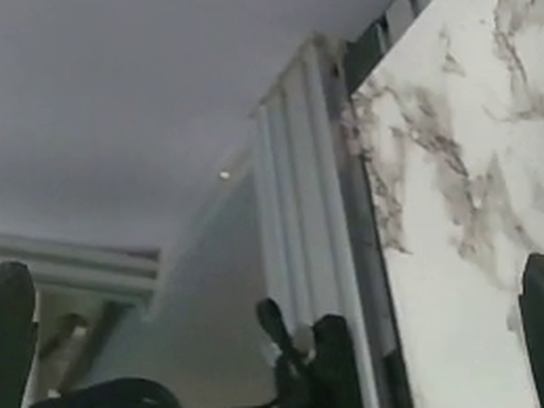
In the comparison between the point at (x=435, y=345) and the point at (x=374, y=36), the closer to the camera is the point at (x=435, y=345).
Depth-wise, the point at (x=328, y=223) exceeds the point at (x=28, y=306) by 33.5 cm.
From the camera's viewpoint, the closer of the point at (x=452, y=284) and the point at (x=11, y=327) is the point at (x=11, y=327).
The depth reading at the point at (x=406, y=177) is 41.7 cm.
